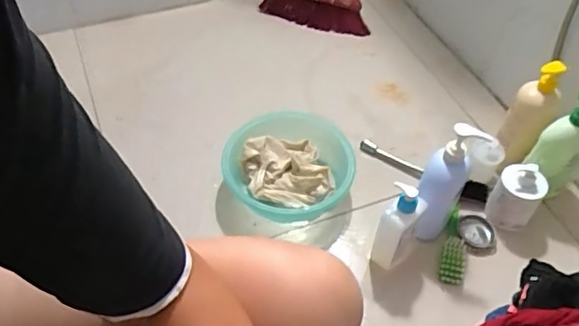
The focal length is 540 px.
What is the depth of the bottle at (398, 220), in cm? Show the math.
Edge pixels: (412, 186), (387, 269)
Actual size: about 15.5 cm
Size in the image = sqrt((412 - 387)^2 + (269 - 186)^2) = 87 px
Depth = focal length * actual size / size in the image = 540 * 15.5 / 87 = 96.2 cm
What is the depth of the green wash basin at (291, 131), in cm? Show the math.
Edge pixels: (220, 162), (356, 162)
Actual size: about 28.1 cm
Size in the image = 356 - 220 = 136 px
Depth = focal length * actual size / size in the image = 540 * 28.1 / 136 = 111.6 cm
